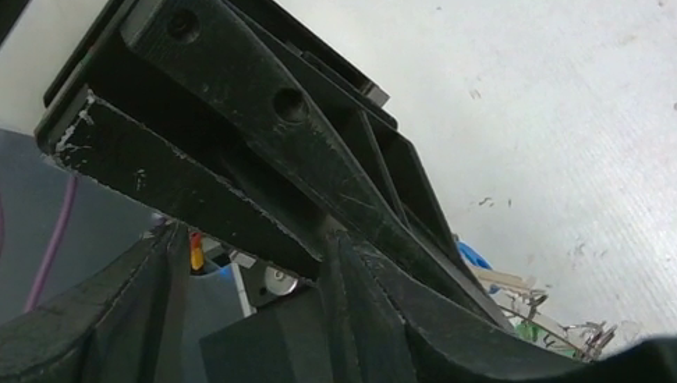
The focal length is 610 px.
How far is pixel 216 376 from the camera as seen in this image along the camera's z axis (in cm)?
45.9

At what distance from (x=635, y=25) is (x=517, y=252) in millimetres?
174

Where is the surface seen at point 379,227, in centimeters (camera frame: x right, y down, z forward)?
(1.0, 0.9, 15.2)

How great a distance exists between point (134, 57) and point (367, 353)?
94 mm

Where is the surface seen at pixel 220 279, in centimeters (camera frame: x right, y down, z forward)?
(-9.7, 7.1, 49.0)

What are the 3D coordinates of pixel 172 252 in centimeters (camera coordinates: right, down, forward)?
(-3.7, 1.3, 13.0)

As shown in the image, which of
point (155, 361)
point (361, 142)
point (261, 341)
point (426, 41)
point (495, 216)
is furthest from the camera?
point (426, 41)

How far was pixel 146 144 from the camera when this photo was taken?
0.146 metres

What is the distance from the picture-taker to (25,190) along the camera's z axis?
2.058 feet

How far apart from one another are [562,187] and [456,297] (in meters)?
0.283

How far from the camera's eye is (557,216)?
1.331 ft

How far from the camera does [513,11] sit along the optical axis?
0.466 m

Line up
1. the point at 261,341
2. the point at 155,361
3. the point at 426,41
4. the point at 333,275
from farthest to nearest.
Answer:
the point at 426,41 > the point at 261,341 > the point at 333,275 > the point at 155,361

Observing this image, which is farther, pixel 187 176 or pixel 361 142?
pixel 361 142

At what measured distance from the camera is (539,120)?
431mm

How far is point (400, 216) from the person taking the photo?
165mm

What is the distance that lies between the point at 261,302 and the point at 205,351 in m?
0.061

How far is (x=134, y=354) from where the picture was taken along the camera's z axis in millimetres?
93

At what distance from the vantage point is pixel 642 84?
1.351 feet

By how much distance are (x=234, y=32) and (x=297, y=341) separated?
336 millimetres

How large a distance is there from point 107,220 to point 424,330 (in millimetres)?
532

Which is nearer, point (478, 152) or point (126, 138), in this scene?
point (126, 138)

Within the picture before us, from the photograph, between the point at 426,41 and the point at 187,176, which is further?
the point at 426,41
